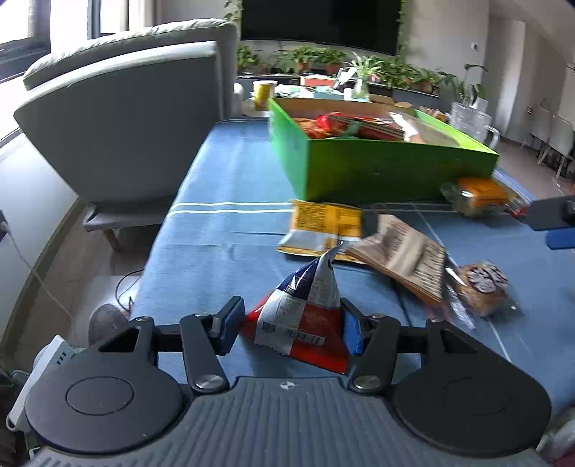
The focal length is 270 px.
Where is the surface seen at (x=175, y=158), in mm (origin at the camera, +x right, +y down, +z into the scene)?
(-303, -226, 663)

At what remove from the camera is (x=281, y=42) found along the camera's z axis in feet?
6.607

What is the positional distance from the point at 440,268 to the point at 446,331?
0.358 feet

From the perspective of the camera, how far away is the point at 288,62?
205.4 cm

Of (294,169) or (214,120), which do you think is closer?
(294,169)

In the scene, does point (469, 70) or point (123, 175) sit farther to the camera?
point (469, 70)

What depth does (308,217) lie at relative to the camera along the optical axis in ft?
0.736

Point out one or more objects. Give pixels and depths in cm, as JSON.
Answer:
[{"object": "green box", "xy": [380, 169], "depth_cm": 25.2}, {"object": "grey sofa", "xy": [125, 118], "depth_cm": 48.9}, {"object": "red-white-blue triangular packet", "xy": [305, 315], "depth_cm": 12.8}, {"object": "table", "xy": [223, 201], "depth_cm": 26.0}]

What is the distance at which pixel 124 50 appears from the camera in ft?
1.314

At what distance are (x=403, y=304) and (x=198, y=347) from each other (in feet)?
0.460

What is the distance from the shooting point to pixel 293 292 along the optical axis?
0.129 m

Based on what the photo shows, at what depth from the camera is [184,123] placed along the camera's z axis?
0.559 m

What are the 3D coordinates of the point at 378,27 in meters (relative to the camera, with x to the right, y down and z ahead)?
(0.902, -2.138, 1.946)

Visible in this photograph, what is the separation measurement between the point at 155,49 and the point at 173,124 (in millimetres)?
194

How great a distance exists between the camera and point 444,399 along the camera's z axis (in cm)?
4.8

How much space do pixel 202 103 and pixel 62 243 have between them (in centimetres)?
95.1

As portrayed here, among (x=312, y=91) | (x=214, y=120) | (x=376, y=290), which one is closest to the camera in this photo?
(x=376, y=290)

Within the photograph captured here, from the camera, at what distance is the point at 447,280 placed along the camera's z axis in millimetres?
178
